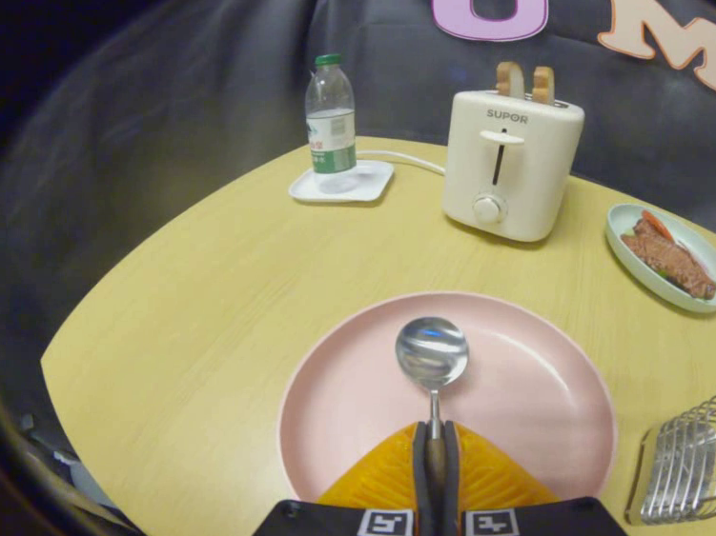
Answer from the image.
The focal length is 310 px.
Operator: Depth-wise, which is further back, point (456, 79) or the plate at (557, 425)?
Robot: Point (456, 79).
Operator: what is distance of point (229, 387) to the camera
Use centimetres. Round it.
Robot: 22 centimetres.
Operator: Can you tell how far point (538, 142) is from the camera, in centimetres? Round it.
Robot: 23 centimetres.
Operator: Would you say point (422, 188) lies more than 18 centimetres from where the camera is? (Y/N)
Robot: Y.
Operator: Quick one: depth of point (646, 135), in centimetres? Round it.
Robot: 35 centimetres.
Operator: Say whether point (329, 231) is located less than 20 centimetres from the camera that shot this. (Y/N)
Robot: N.
